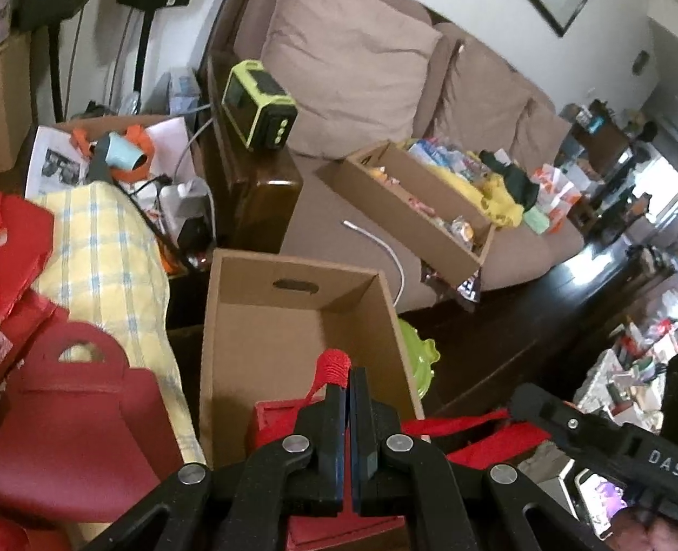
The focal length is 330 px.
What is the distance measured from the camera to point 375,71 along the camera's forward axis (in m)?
0.753

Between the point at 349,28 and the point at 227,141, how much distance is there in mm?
486

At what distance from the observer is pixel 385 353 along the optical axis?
1.422ft

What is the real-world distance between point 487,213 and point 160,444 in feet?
3.052

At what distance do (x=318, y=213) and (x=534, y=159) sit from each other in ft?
4.466

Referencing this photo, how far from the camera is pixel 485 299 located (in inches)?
54.95

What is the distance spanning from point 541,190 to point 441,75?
1.870 ft

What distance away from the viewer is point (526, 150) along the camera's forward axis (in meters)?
1.345

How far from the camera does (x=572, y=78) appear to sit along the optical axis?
1.556 metres

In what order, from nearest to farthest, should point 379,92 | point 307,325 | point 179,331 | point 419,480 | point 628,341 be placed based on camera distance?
1. point 419,480
2. point 179,331
3. point 307,325
4. point 379,92
5. point 628,341

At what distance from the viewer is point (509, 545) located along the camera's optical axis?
3.9 cm

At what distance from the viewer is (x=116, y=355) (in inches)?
6.39

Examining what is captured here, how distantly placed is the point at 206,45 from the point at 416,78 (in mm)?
615

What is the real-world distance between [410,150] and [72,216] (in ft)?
2.692

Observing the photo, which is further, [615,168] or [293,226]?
[615,168]

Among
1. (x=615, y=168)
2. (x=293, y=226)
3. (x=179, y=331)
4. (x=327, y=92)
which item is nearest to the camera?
(x=179, y=331)

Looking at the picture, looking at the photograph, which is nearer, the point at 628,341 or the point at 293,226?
the point at 293,226

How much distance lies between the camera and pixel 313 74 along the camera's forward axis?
66.7 cm

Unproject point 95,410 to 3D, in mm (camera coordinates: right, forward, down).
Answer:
(-120, 122, 65)

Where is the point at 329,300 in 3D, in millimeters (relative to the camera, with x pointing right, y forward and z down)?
(-15, 520, 39)

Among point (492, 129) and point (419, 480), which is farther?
point (492, 129)

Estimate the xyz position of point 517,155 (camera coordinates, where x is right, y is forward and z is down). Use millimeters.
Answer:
(833, 1337, -574)

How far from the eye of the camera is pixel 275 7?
58.7 centimetres
